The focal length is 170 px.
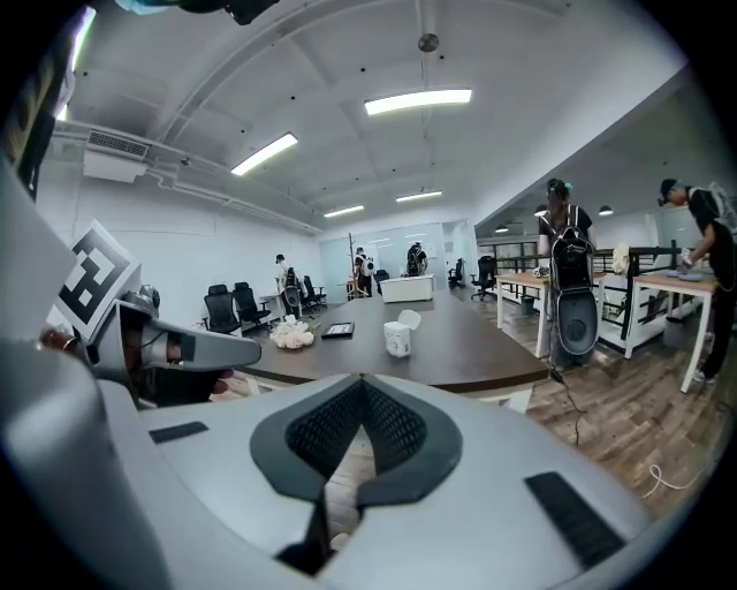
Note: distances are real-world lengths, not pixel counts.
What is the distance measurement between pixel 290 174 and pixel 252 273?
2.617 meters

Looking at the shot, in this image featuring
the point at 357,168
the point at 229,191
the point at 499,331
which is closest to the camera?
the point at 499,331

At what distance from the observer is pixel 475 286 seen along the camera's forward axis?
16.029 feet

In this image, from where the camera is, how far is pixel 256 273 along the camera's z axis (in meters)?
3.808

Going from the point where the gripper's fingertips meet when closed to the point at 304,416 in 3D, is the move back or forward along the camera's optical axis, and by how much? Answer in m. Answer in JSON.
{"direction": "back", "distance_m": 0.047}

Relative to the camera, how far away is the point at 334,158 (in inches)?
133.51

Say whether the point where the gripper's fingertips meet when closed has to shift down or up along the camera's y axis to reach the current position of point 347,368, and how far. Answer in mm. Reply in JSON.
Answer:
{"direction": "down", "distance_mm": 133}

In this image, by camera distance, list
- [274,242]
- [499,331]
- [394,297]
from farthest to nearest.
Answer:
[274,242] > [394,297] > [499,331]

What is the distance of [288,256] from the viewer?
4.917m

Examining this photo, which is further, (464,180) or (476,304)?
(464,180)

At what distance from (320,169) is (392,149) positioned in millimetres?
1782

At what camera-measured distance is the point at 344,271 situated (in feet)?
19.088

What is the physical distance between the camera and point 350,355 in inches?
18.08

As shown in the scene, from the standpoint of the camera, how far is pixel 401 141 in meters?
2.988

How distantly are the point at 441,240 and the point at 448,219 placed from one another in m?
0.675

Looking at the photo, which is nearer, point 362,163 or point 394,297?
point 394,297

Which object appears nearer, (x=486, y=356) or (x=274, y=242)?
(x=486, y=356)

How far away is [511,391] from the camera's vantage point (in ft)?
0.846

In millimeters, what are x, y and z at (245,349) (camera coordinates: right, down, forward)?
(-105, 52, 131)

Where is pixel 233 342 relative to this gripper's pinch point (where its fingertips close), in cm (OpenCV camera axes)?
(-10.5, -0.9, 1.6)

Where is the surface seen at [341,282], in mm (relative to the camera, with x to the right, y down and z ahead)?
(-830, -253, 5883)

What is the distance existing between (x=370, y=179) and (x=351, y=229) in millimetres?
1789

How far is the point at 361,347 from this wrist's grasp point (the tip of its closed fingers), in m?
0.416

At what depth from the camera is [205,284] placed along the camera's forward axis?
2607 millimetres

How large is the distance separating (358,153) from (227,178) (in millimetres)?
2922

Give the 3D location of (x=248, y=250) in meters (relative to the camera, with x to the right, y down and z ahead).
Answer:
(-2.778, -0.938, 3.613)

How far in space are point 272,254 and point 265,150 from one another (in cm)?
296.8
